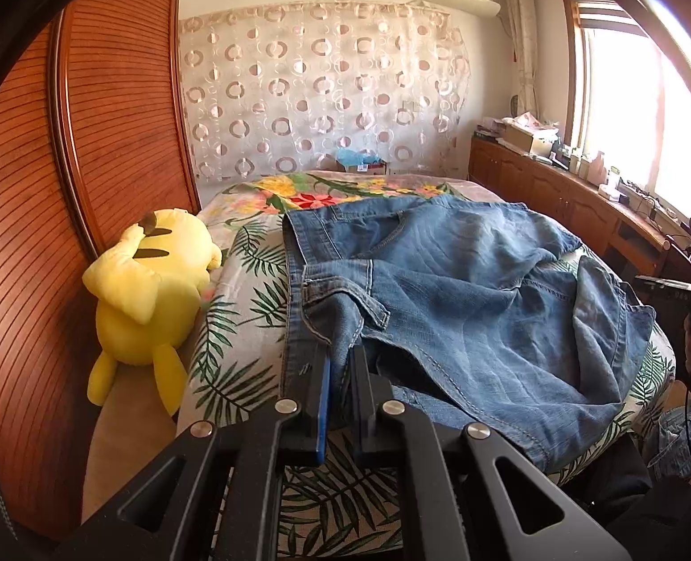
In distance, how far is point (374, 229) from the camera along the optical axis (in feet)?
1.00

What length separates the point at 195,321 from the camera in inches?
19.66

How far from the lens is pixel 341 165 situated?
6.222 ft

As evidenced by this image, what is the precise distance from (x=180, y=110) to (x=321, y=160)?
1.24m

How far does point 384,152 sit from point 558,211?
135.2 centimetres

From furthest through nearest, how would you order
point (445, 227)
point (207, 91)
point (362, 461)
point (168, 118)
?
point (207, 91) > point (168, 118) > point (445, 227) > point (362, 461)

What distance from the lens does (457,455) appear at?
6.2 cm

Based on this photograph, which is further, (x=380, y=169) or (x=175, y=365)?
(x=380, y=169)

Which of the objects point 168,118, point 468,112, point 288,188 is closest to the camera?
point 168,118

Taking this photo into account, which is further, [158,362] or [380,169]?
[380,169]

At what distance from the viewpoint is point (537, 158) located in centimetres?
139.6

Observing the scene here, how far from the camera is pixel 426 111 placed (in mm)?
1804

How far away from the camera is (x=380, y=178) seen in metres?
1.47

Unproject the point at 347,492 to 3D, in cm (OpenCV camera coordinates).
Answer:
(0.2, 13.7, 14.0)

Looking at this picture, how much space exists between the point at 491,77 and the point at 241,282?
258.8 centimetres

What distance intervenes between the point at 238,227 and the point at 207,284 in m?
0.31

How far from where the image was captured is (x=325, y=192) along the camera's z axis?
1.21m

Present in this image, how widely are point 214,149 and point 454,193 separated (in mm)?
1685

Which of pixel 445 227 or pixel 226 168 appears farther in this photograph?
pixel 226 168

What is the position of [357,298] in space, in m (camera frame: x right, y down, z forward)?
(0.007, 0.011, 0.165)

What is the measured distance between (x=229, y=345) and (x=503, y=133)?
2.31 meters

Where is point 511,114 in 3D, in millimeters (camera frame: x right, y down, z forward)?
(1492, -1503, 1815)

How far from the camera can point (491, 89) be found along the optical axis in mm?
1707
